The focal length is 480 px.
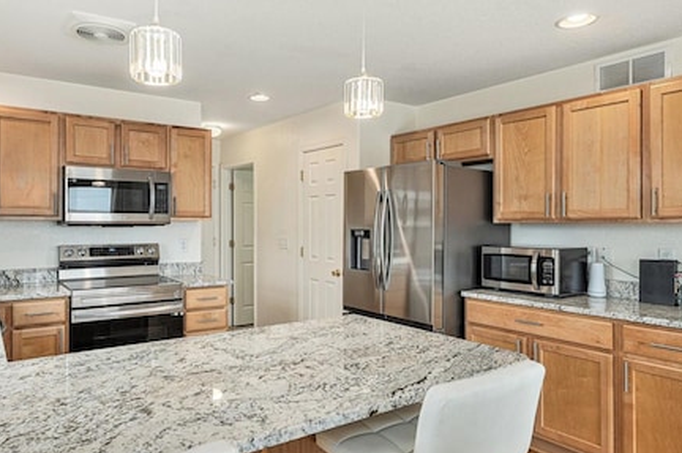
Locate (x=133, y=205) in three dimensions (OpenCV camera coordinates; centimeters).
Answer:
(-153, -15, 341)

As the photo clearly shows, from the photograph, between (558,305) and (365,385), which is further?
(558,305)

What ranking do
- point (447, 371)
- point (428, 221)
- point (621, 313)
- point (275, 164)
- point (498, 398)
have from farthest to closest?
point (275, 164), point (428, 221), point (621, 313), point (447, 371), point (498, 398)

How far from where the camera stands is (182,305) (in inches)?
130

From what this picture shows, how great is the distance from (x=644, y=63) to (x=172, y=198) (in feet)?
10.6

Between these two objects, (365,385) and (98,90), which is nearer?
(365,385)

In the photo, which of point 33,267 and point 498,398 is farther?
point 33,267

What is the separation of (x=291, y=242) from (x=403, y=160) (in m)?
1.51

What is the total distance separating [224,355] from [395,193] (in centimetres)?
221

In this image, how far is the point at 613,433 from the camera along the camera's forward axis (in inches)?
106

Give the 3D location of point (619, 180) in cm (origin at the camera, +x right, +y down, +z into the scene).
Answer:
(157, -26, 295)

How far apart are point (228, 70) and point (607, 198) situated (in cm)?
254

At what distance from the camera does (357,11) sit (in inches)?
97.4

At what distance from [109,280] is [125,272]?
0.45 ft

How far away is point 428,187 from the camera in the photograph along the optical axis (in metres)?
3.27

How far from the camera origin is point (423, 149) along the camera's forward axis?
3975 millimetres

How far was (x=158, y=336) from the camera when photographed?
3191mm

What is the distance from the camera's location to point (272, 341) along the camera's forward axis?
1.73 m

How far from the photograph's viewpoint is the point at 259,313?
5495 millimetres

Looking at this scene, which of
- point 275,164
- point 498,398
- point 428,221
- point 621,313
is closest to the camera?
point 498,398

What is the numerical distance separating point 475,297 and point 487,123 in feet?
4.04

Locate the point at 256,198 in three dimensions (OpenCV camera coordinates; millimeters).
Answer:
(-993, -330, 5534)

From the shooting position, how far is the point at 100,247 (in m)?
3.58
